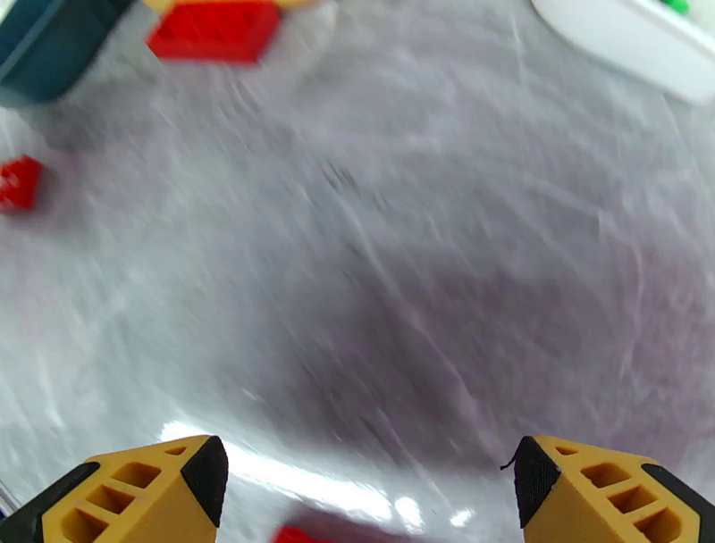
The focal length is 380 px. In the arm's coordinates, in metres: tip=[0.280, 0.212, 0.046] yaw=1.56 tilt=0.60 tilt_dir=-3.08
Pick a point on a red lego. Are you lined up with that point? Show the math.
Red lego: pixel (217, 30)
Where the gripper would land if lowered straight down: (379, 418)
Error right in the picture ≈ -0.072 m
Error up in the picture ≈ 0.166 m
Picture right, in the arm's axes = (cos(yaw), sin(yaw)) = (cos(1.56), sin(1.56)) = (0.011, 1.000)
Picture up, in the arm's axes = (-sin(yaw), cos(yaw)) = (-1.000, 0.011)
Move = error right · picture right + error up · picture up = -0.072 · (0.011, 1.000) + 0.166 · (-1.000, 0.011) = (-0.167, -0.070) m
Goal = tip + move = (0.280, 0.212) + (-0.167, -0.070) = (0.113, 0.142) m
Length of the move = √((-0.167)² + (-0.070)²) = 0.181 m
Lined up (within 0.02 m)? 0.181 ≥ 0.02, so no
